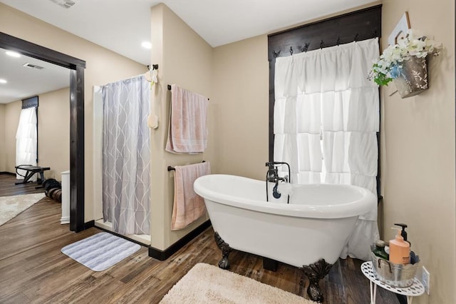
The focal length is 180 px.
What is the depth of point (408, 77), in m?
1.036
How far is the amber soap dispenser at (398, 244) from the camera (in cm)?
95.0
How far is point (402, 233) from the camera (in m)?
1.016
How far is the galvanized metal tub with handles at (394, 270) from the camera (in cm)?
94.6
